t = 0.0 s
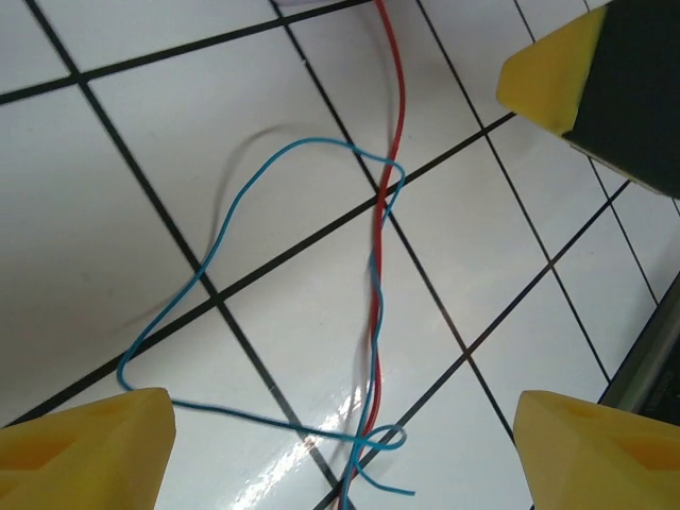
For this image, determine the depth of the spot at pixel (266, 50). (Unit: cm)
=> About 20.0 cm from the camera.
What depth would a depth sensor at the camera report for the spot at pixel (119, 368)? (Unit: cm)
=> I'd say 15.0 cm.
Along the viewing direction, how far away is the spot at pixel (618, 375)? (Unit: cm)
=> It's 30.2 cm away.
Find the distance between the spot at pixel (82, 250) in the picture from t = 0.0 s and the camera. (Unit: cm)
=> Maybe 15.2 cm.
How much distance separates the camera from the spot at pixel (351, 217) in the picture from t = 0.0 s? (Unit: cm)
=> The depth is 21.0 cm.
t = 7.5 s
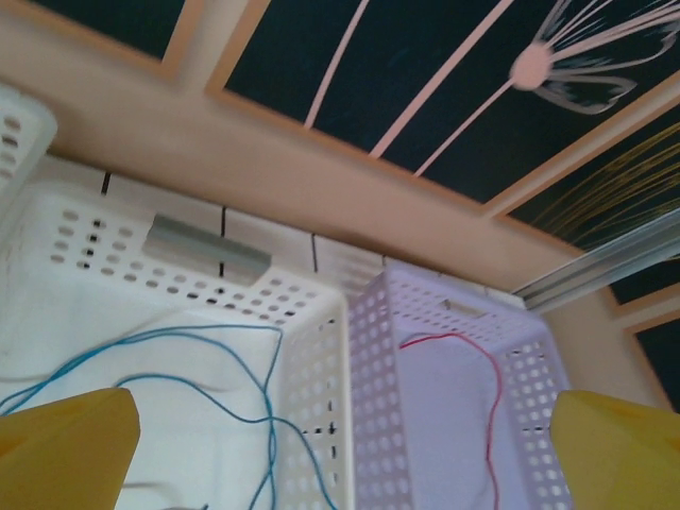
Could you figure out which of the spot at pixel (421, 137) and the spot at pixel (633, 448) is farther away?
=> I'd go with the spot at pixel (421, 137).
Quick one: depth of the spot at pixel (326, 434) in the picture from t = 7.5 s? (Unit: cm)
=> About 27.6 cm from the camera.
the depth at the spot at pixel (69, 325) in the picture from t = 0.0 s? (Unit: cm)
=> About 14.7 cm from the camera.
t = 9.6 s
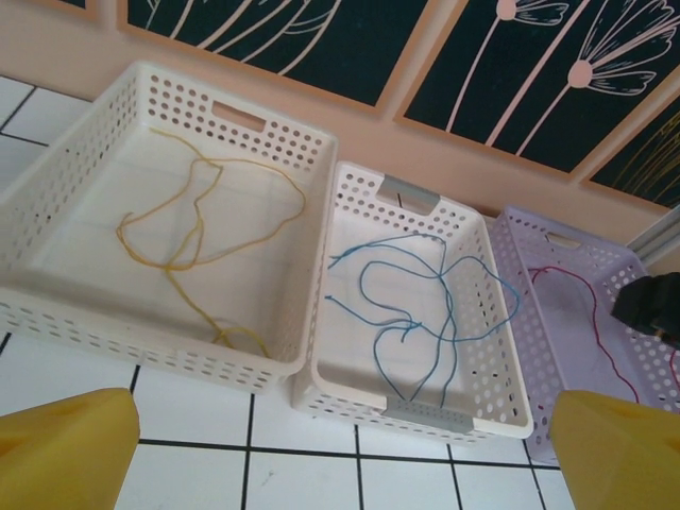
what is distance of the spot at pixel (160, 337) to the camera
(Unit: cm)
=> Close to 29.7 cm.
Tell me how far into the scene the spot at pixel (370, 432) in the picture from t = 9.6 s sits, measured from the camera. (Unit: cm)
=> It's 39.5 cm away.
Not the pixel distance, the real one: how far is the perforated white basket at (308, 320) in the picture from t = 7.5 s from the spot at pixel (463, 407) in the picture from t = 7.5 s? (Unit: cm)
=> I'd say 22.5 cm.
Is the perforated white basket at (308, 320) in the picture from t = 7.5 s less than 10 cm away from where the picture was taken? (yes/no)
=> No
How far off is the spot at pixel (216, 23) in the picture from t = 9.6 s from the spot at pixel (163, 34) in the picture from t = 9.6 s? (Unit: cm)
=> roughly 6.3 cm
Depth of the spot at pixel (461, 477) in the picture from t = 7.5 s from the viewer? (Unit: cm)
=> It's roughly 40.4 cm from the lens.
